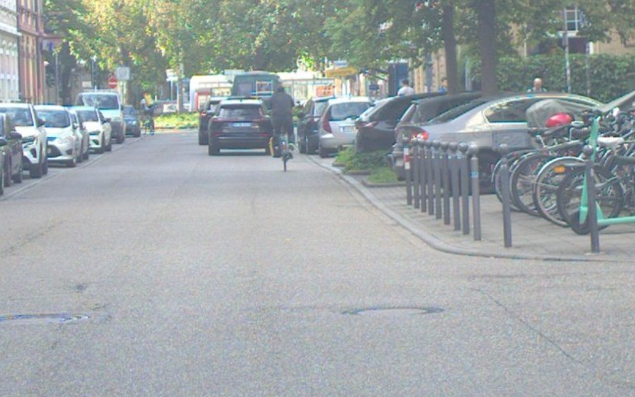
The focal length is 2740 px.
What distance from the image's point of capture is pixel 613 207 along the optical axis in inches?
1048

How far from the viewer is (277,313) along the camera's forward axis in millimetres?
18753

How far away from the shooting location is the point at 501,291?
803 inches

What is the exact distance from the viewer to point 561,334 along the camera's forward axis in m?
16.6
